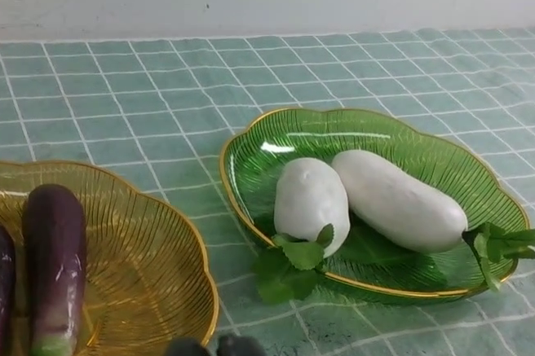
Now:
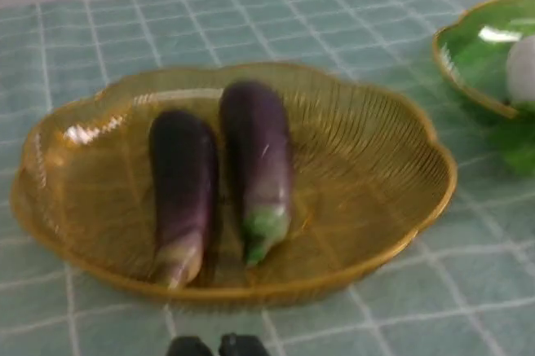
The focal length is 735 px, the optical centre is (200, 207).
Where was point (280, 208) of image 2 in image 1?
[68, 333]
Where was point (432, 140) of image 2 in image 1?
[205, 266]
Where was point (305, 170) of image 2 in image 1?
[97, 280]
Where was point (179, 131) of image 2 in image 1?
out of view
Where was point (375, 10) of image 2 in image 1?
[181, 92]
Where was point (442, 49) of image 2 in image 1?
[230, 157]
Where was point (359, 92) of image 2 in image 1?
[150, 209]
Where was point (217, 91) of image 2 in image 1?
[22, 192]
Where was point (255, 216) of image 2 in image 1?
[43, 344]
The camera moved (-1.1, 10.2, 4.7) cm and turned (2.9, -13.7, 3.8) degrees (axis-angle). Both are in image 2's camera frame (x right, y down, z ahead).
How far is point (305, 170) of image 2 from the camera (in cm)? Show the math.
Match in image 1: (97, 280)
Lens distortion: small
With the camera's turn undone = (97, 280) rotated by (-2.9, 13.7, -3.8) degrees = (280, 318)
Disparity in y = 318 − 170 = 148 px
Pixels from centre = 318 − 207 = 111 px
Depth = (focal length × move down − pixels from centre × move ahead) / disparity = (735 × 10.2 − 111 × 4.7) / 148 = (7497 − 521.7) / 148 = 6975.3 / 148 = 47.1 cm
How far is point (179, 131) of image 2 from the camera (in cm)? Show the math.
Match in image 1: out of view, so can't triangulate
Depth by eye ≈ 43.6 cm
